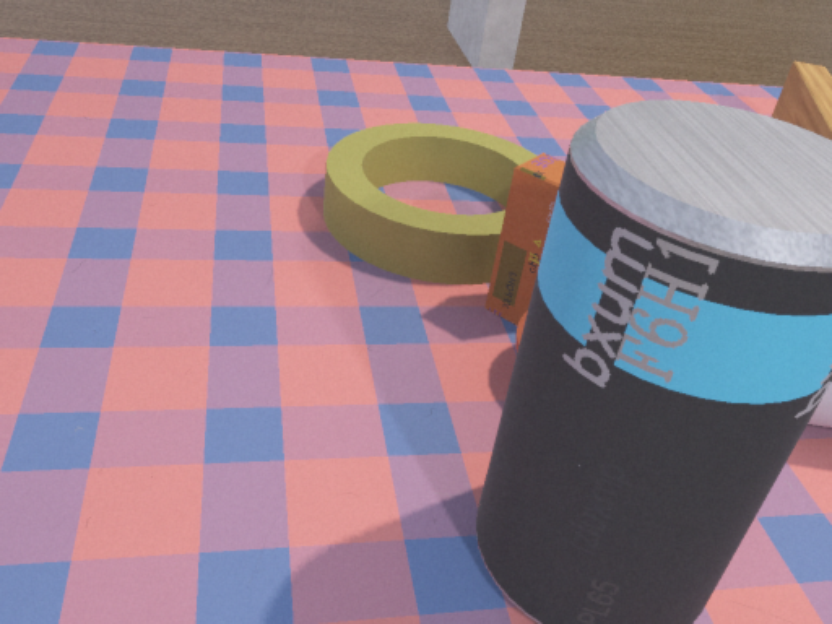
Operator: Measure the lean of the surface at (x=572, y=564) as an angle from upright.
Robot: About 0°
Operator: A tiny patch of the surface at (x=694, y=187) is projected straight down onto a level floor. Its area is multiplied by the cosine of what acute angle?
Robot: About 0°
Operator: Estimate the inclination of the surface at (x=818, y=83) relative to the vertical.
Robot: About 89°
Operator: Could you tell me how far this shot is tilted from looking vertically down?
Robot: About 54°
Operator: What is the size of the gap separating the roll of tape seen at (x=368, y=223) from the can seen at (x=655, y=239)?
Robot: About 0.100 m
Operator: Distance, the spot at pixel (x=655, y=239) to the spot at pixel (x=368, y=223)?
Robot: About 0.198 m
